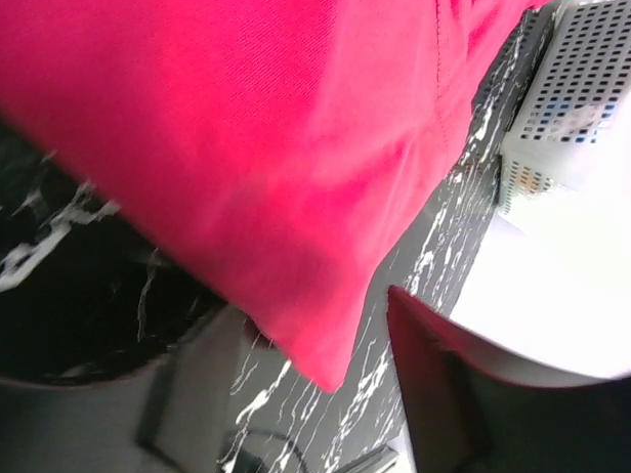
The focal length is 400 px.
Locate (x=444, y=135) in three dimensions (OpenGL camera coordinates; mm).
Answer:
(71, 55, -221)

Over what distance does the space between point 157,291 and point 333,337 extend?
0.09 metres

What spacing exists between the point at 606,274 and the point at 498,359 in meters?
0.64

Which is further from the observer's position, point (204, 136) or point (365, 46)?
point (365, 46)

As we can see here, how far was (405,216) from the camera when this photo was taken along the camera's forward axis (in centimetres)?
22.2

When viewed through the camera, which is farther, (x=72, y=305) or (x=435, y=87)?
(x=435, y=87)

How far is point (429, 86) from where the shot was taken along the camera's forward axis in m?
0.19

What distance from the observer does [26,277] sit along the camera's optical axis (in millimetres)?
87

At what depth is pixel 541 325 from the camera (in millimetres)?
599

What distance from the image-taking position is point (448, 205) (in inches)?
14.36

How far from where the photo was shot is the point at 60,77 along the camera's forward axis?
7.1 cm

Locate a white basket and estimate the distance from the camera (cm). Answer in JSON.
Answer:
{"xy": [586, 86], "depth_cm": 43.7}

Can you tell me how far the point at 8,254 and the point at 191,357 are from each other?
44 millimetres

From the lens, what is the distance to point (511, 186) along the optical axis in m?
0.53

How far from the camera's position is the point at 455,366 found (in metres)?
0.08

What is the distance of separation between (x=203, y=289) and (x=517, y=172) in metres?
0.47

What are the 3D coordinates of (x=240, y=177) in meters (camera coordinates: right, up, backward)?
(-0.020, 0.015, -0.106)

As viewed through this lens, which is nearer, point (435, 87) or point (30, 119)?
point (30, 119)
